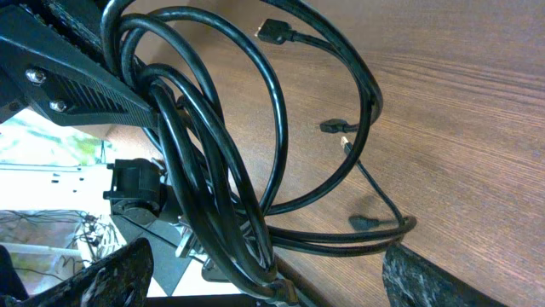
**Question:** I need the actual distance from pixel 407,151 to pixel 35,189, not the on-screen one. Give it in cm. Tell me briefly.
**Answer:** The real-world distance between pixel 407,151 and pixel 35,189 is approximately 48.9 centimetres.

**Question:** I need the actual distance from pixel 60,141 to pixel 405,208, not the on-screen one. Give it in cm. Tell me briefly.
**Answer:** The real-world distance between pixel 60,141 and pixel 405,208 is approximately 247.2 centimetres.

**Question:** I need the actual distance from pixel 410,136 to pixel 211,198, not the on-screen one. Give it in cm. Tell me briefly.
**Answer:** The real-world distance between pixel 410,136 and pixel 211,198 is approximately 32.2 centimetres.

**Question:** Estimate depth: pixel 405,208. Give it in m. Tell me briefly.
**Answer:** The z-distance from the camera to pixel 405,208 is 0.336 metres.

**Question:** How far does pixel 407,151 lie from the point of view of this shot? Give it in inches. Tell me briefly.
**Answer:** From the viewpoint of this photo, pixel 407,151 is 14.1 inches away.

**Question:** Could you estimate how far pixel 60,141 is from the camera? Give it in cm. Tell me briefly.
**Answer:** From where the picture was taken, pixel 60,141 is about 207.1 centimetres away.

